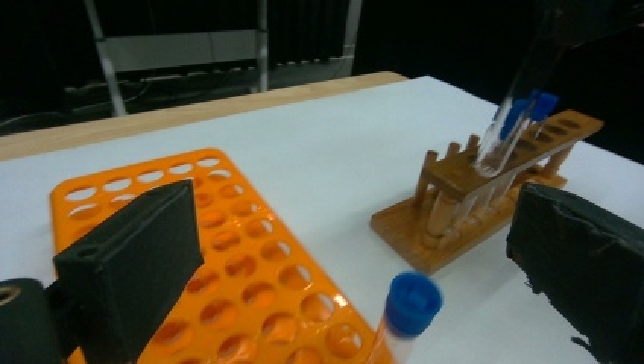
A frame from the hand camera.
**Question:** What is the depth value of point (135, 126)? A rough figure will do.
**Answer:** 43 cm

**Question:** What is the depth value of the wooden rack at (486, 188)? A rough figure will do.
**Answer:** 22 cm

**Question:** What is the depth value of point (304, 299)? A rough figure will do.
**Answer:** 18 cm

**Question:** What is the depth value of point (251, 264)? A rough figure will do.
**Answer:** 19 cm

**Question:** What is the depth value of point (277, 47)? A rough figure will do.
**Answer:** 234 cm

